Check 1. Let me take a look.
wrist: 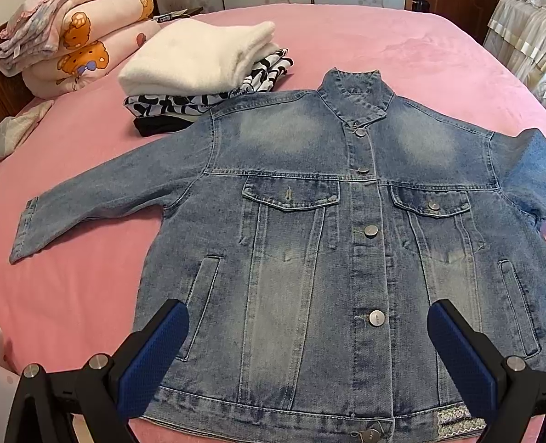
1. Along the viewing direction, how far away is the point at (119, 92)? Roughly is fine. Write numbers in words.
Seventy-two centimetres.
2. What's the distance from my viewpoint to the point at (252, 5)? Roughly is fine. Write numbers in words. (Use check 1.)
One hundred seventy-two centimetres.
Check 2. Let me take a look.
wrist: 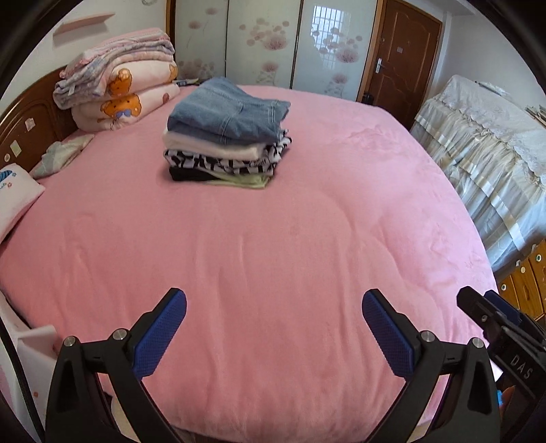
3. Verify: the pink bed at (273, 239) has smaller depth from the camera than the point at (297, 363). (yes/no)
No.
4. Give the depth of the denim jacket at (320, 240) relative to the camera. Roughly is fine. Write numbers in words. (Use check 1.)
Thirty-two centimetres.
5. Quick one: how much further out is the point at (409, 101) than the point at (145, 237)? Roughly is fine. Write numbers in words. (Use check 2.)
One hundred sixty-seven centimetres.
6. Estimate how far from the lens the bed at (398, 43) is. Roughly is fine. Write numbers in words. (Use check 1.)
Seventy-two centimetres.
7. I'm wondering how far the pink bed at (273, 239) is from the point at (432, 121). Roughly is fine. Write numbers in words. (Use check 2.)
One hundred eighty-five centimetres.
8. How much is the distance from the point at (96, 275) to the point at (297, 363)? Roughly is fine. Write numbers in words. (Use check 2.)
Forty centimetres.
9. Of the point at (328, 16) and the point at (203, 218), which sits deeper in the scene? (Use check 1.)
The point at (328, 16).
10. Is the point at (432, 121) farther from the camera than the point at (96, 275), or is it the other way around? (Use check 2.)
The point at (432, 121).
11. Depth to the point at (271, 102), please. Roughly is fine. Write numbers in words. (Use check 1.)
Forty-nine centimetres.
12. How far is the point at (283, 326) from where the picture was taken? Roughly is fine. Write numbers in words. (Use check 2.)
Twenty-nine centimetres.
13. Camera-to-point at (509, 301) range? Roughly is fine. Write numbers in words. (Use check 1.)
Twenty-three centimetres.
